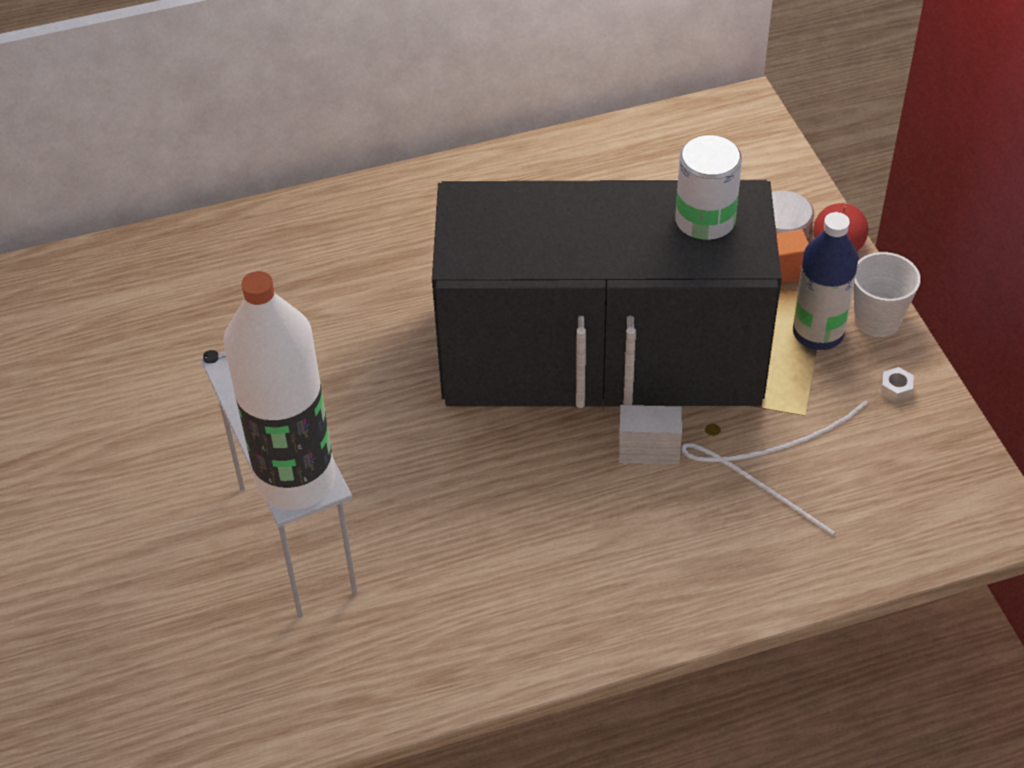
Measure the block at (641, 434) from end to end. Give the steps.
Actual size ~ 7.6 cm
Endpoints: (619, 434), (681, 435)
Size in the image = sqrt((681 - 619)**2 + (435 - 434)**2) = 62 px
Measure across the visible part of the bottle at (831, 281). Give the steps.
Actual size ~ 6.8 cm
Endpoints: (800, 276), (853, 286)
Size in the image = sqrt((853 - 800)**2 + (286 - 276)**2) = 54 px
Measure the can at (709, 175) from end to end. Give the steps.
Actual size ~ 12.5 cm
Endpoints: (705, 239), (712, 136)
Size in the image = sqrt((712 - 705)**2 + (239 - 136)**2) = 103 px
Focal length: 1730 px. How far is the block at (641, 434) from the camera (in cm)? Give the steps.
Distance from the camera = focal length * actual size / size in the image = 1730 * 7.6 / 62 = 212.1 cm
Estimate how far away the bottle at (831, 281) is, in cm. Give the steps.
Distance from the camera = focal length * actual size / size in the image = 1730 * 6.8 / 54 = 217.9 cm
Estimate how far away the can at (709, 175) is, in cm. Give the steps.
Distance from the camera = focal length * actual size / size in the image = 1730 * 12.5 / 103 = 210.0 cm
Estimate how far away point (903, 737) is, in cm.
278.6
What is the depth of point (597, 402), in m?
2.23
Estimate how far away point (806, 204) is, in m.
2.42
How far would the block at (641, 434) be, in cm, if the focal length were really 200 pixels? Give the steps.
Distance from the camera = focal length * actual size / size in the image = 200 * 7.6 / 62 = 24.5 cm
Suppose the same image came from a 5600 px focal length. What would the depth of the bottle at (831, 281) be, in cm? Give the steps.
Distance from the camera = focal length * actual size / size in the image = 5600 * 6.8 / 54 = 705.2 cm
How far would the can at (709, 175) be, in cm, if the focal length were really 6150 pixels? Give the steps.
Distance from the camera = focal length * actual size / size in the image = 6150 * 12.5 / 103 = 746.4 cm
